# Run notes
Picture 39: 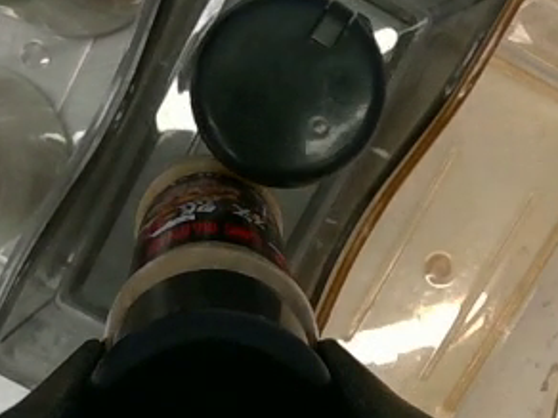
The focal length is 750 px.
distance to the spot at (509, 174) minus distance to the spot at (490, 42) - 2.8 inches
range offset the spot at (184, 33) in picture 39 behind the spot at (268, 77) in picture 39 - 3.9 inches
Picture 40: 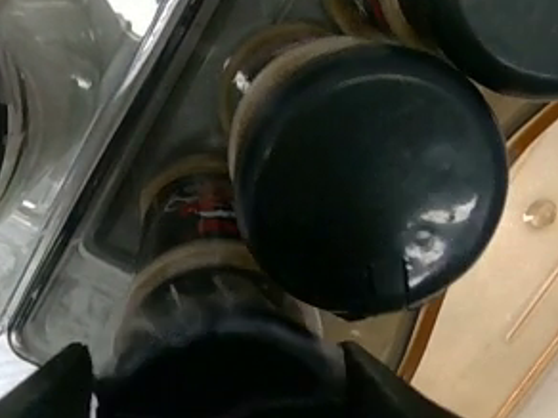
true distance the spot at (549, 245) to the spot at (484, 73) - 5.4 inches
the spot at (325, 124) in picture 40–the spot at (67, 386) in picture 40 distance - 2.5 inches
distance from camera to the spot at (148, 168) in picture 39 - 10.3 inches
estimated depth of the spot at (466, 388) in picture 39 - 10.9 inches
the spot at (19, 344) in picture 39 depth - 8.3 inches
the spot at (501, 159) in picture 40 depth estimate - 4.4 inches
